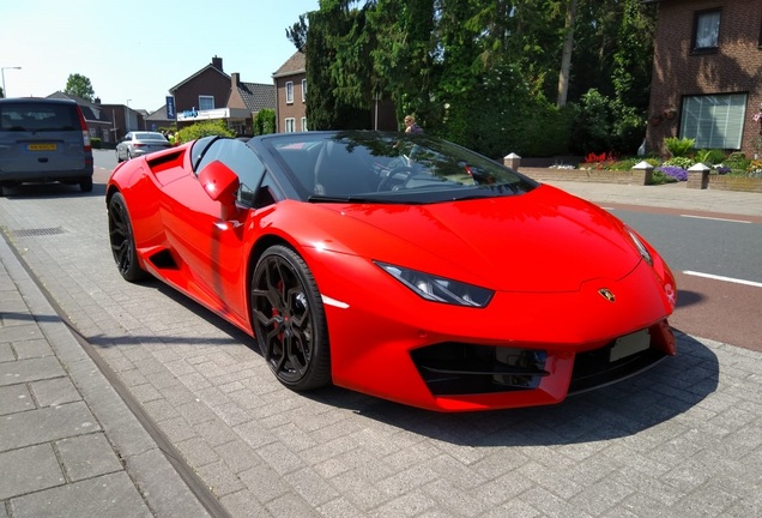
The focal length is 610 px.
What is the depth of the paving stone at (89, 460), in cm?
235.9
